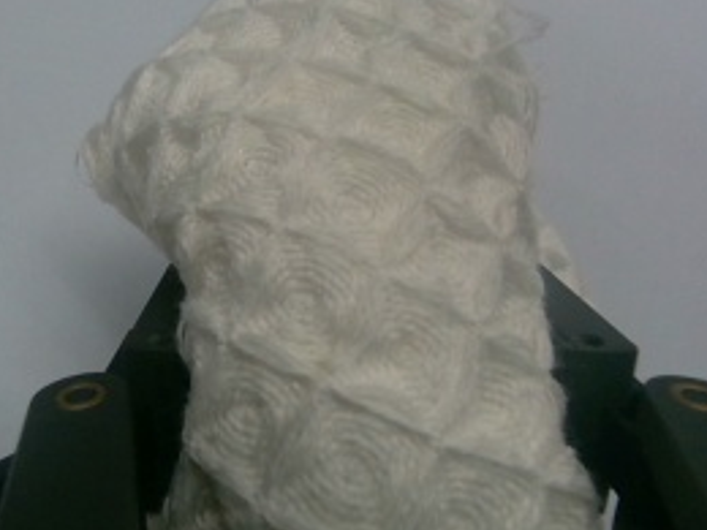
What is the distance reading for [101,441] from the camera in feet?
0.196

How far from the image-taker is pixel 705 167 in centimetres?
17.2

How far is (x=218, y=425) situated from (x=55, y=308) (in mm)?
87

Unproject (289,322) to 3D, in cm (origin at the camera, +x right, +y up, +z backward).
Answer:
(-0.7, -0.6, -6.3)

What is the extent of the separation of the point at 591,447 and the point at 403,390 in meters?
0.031

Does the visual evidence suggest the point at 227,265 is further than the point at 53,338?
No

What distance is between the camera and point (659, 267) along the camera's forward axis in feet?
0.509

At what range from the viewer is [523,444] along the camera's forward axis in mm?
63

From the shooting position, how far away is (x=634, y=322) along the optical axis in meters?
0.148

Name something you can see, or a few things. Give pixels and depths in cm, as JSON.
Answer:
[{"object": "crumpled white waffle-weave cloth", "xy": [363, 270], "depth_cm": 6.4}]

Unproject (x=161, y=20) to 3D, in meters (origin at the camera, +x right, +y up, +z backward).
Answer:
(-0.059, 0.075, -0.176)

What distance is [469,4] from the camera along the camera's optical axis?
87mm

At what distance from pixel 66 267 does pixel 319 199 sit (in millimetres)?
95

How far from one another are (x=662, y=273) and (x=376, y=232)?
0.115m

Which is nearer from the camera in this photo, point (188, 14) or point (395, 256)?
point (395, 256)

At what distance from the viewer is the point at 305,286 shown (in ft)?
0.209

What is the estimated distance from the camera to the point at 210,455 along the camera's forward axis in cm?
6.3

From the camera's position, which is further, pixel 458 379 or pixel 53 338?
pixel 53 338
